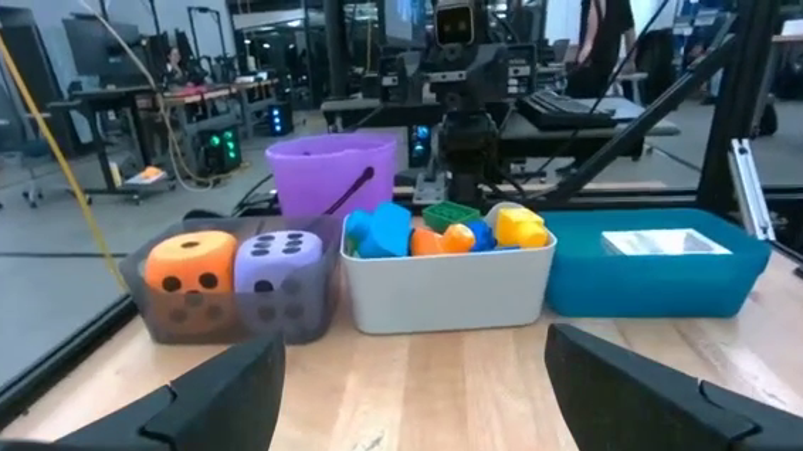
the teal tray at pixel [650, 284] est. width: 17.6 centimetres
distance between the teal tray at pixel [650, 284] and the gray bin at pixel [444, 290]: 18.7 centimetres
